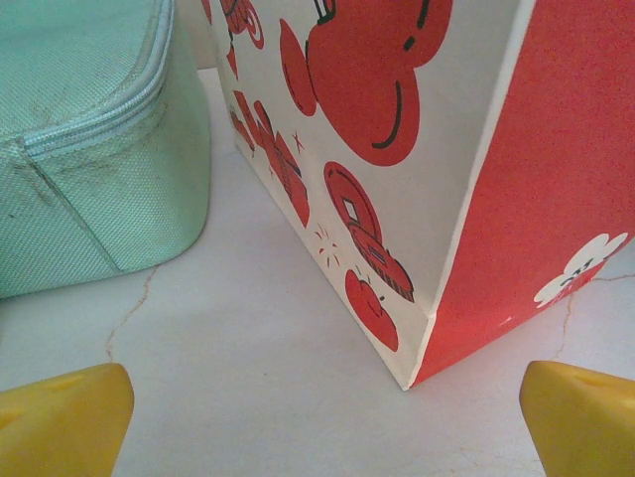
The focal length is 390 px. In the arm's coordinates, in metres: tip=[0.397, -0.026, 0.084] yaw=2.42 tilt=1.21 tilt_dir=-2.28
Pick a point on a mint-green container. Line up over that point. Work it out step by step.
Mint-green container: at (104, 118)
Spot straight below the gripper: (335, 462)
Offset right in the image ≈ -0.086 m
Offset up in the image ≈ 0.104 m
Image right, in the arm's axes = (cos(yaw), sin(yaw)) = (cos(2.42), sin(2.42)) = (-0.751, 0.661)
Image up, in the arm's axes = (-sin(yaw), cos(yaw)) = (-0.661, -0.751)
Move = offset right · image right + offset up · image up = -0.086 · (-0.751, 0.661) + 0.104 · (-0.661, -0.751) = (-0.004, -0.135) m
New position = tip + move = (0.397, -0.026) + (-0.004, -0.135) = (0.393, -0.161) m
Length of the move = √((-0.004)² + (-0.135)²) = 0.135 m
Already lined up (within 0.02 m)? 0.135 ≥ 0.02, so no
